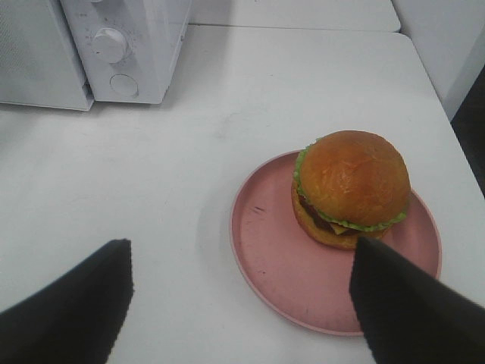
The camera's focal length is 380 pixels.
[request] Align with the pink plate near <265, 258>: left or right?
[reply] Right
[request] Align with the burger near <353, 186>: left or right?
[reply] Right
[request] Given the gripper's current pointing direction, how far ahead of the fingertips is the burger near <353, 186>?
[reply] 18.3 cm
[request] Given the gripper's current pointing direction, how far ahead of the fingertips is the pink plate near <265, 258>?
[reply] 21.7 cm
